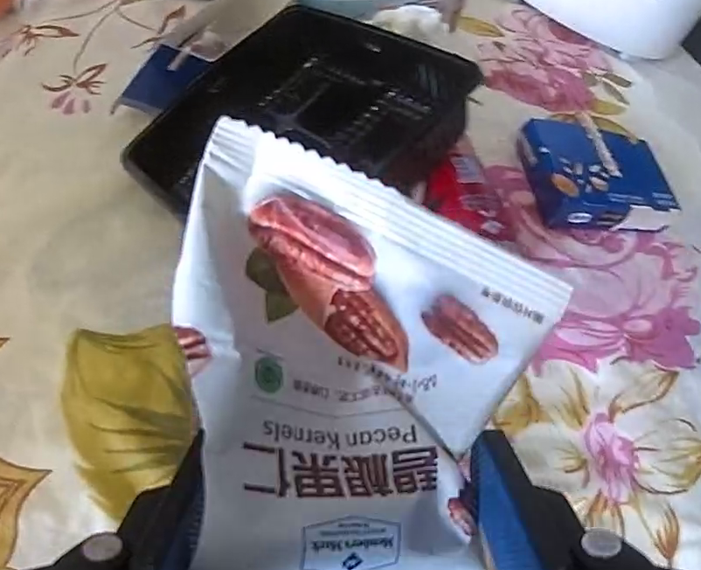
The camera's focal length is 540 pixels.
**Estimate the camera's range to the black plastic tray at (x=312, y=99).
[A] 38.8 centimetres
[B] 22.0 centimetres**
[B] 22.0 centimetres

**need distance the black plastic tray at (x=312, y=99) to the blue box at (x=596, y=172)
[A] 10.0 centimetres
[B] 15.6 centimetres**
[B] 15.6 centimetres

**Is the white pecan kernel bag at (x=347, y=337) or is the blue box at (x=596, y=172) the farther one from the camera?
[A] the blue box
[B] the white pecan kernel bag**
[A] the blue box

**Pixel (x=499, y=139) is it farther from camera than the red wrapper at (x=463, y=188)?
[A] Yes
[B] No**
[A] Yes

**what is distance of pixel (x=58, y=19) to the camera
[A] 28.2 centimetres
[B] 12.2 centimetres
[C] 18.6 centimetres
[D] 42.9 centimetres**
[A] 28.2 centimetres

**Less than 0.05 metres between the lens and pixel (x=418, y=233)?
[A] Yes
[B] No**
[B] No

